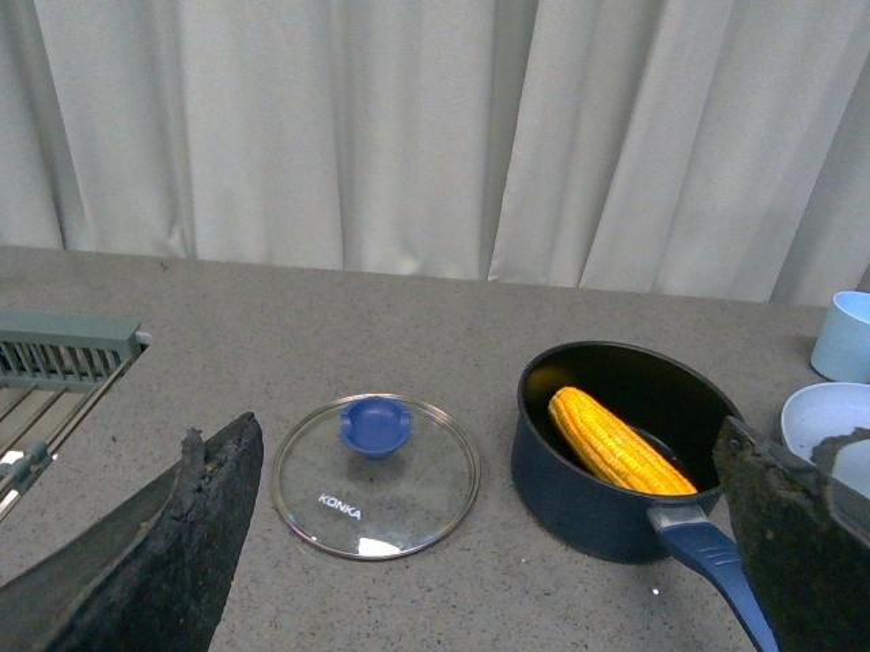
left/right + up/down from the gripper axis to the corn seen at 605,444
11.8 cm to the right, 20.6 cm down

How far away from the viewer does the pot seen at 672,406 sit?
Roughly 46.2 cm

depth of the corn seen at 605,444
Roughly 40.4 cm

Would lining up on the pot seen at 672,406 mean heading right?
Yep

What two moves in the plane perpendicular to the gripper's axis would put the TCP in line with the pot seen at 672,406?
19.4 cm to the right, 21.7 cm down

